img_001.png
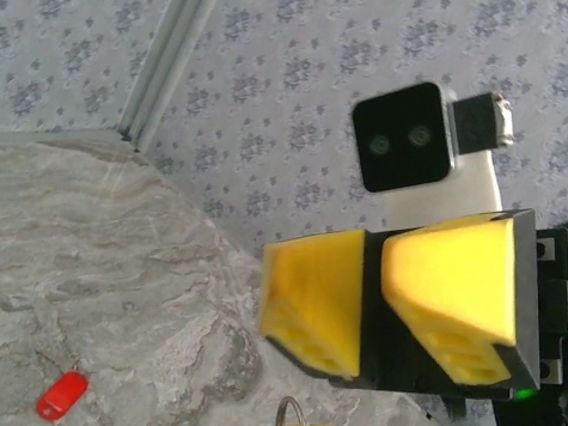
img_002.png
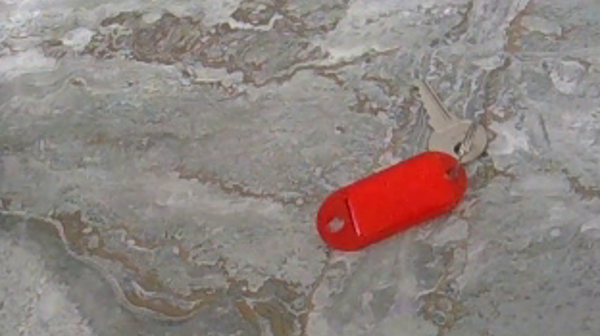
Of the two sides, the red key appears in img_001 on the left.
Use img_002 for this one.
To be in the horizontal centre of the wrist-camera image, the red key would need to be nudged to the left.
